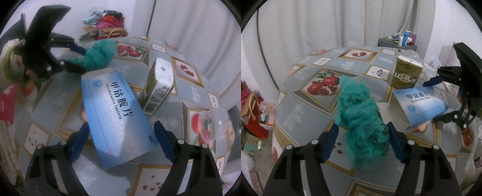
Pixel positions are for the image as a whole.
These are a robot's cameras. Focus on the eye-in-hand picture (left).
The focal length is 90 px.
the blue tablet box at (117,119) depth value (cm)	10.9
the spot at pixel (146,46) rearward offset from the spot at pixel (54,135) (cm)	20.0
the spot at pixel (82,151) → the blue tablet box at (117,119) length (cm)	7.1
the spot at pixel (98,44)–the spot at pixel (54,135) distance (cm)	19.1
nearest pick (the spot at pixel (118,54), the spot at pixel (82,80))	spot at pixel (82,80)
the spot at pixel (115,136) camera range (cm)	9.8
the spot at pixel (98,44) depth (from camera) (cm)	16.5
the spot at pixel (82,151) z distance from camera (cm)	10.8
